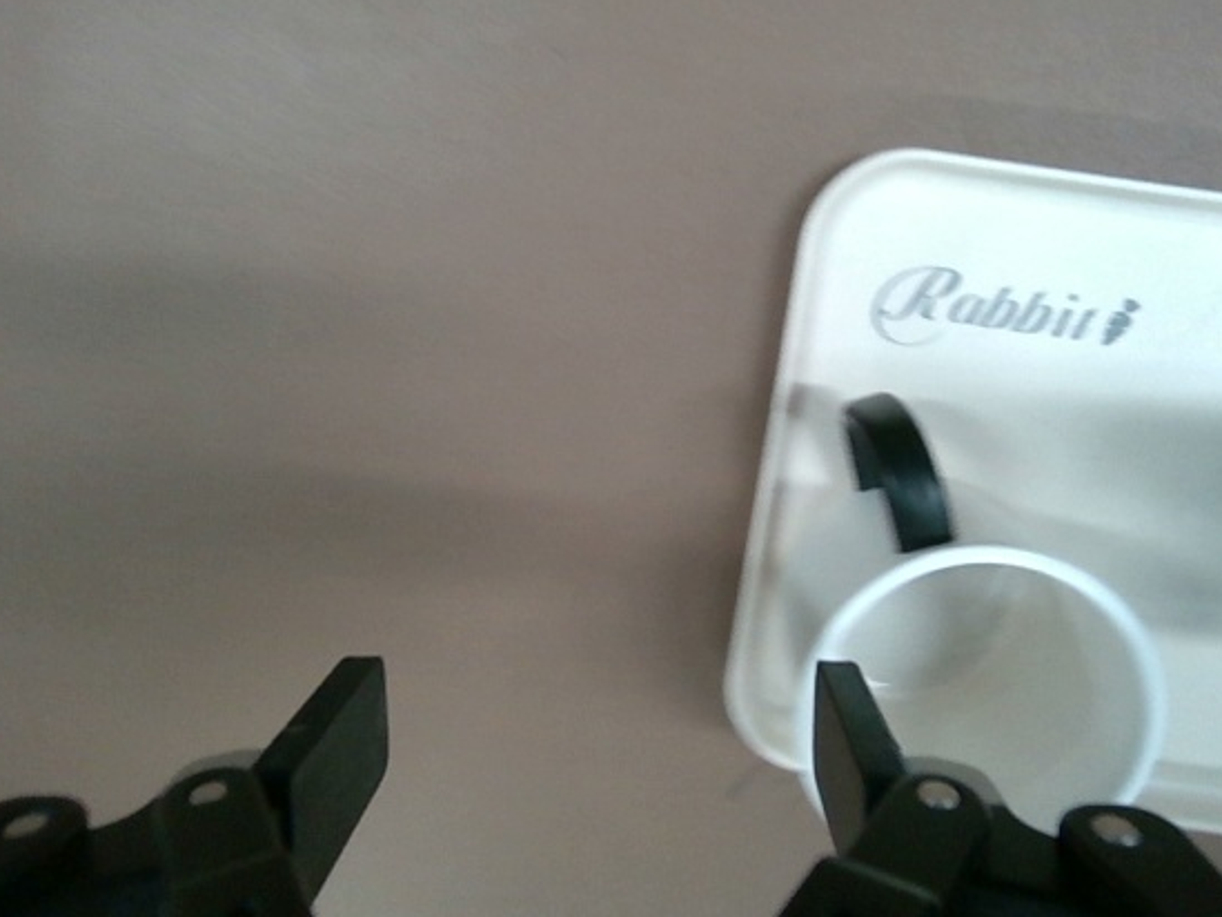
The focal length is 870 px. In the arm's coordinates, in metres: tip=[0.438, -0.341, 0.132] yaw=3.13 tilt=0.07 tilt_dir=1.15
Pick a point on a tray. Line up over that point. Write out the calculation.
Tray: pixel (1122, 359)
Spot straight below the gripper: (636, 501)
Gap right in the image ≈ 0.167 m
Gap up in the image ≈ 0.049 m
Image right, in the arm's axes = (cos(yaw), sin(yaw)) = (cos(3.13), sin(3.13)) = (-1.000, 0.012)
Image up, in the arm's axes = (-sin(yaw), cos(yaw)) = (-0.012, -1.000)
Move = gap right × image right + gap up × image up = 0.167 × (-1.000, 0.012) + 0.049 × (-0.012, -1.000) = (-0.168, -0.047) m
New position = tip + move = (0.438, -0.341) + (-0.168, -0.047) = (0.270, -0.388) m
Length of the move = √((-0.168)² + (-0.047)²) = 0.174 m
Lined up before moving (within 0.02 m)? 0.174 ≥ 0.02, so no
